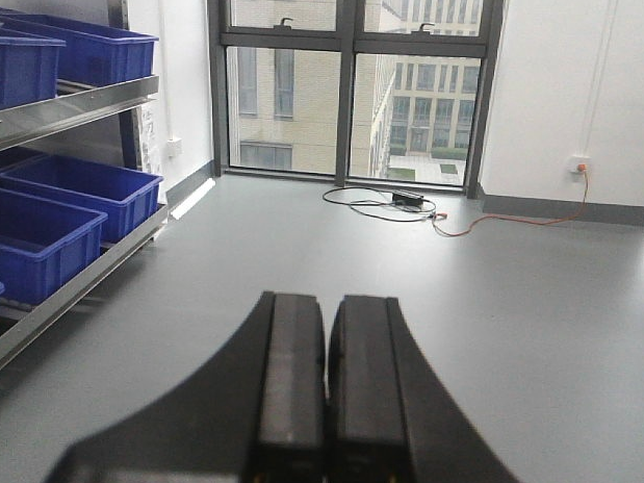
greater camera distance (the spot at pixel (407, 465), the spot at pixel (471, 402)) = spot at pixel (471, 402)
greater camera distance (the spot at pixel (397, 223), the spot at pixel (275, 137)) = spot at pixel (275, 137)
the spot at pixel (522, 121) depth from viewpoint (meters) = 2.7
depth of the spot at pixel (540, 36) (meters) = 2.6
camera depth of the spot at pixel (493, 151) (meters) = 2.8
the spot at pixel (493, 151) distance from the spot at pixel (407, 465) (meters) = 2.9
